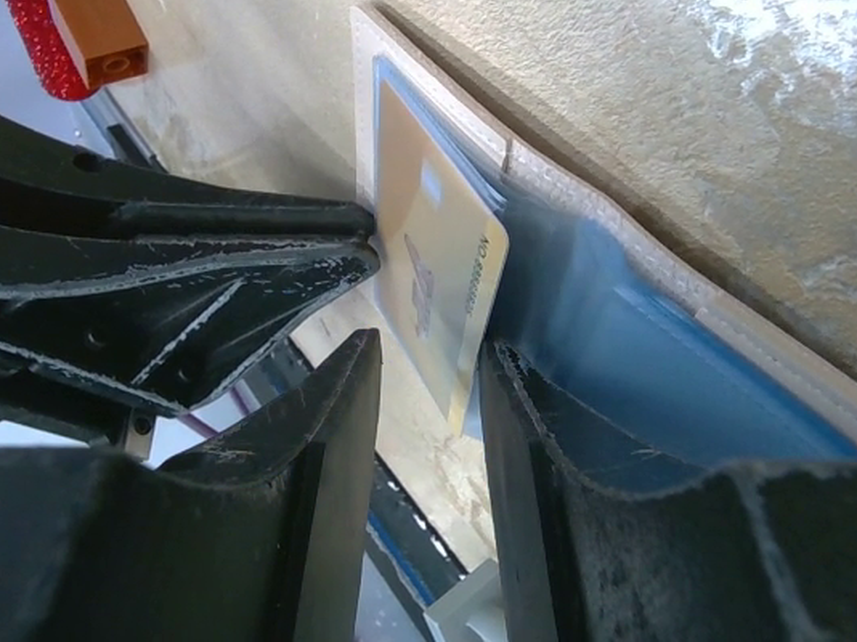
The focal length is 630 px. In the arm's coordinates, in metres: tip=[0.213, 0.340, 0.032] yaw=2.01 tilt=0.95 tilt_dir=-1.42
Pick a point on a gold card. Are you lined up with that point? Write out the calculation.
Gold card: at (442, 241)
Spot straight below the gripper: (451, 328)
Error right in the picture ≈ -0.003 m
Error up in the picture ≈ 0.024 m
Picture right, in the arm's axes = (cos(yaw), sin(yaw)) = (cos(2.01), sin(2.01)) = (-0.425, 0.905)
Picture up, in the arm's axes = (-sin(yaw), cos(yaw)) = (-0.905, -0.425)
Move = error right * picture right + error up * picture up = -0.003 * (-0.425, 0.905) + 0.024 * (-0.905, -0.425) = (-0.020, -0.013) m
Target = tip + move = (0.213, 0.340) + (-0.020, -0.013) = (0.193, 0.327) m
Length of the move = sqrt((-0.020)^2 + (-0.013)^2) = 0.024 m
Lined up (within 0.02 m)? 0.024 >= 0.02, so no
